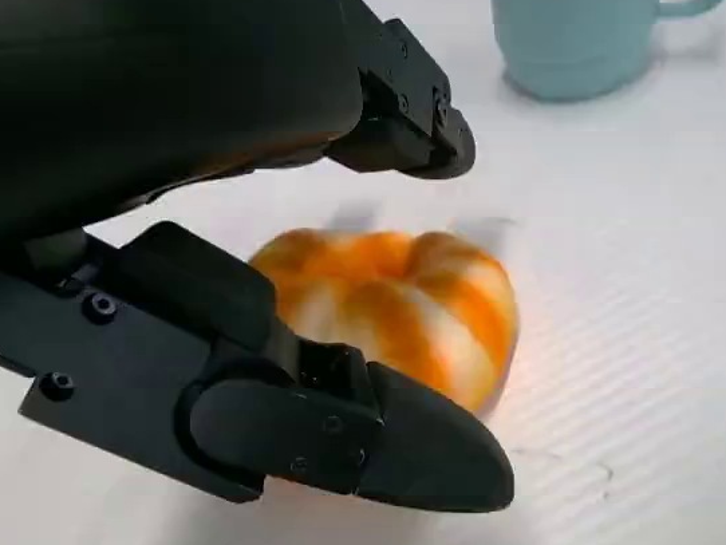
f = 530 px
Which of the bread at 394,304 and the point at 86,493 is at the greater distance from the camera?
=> The point at 86,493.
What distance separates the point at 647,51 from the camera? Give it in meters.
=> The camera is 0.272 meters from the point at 647,51.
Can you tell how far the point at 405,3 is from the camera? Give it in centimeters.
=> About 40.6 centimeters.
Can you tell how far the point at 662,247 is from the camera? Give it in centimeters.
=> About 18.7 centimeters from the camera.
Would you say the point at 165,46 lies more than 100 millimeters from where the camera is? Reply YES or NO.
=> NO
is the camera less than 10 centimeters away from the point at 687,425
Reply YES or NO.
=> NO
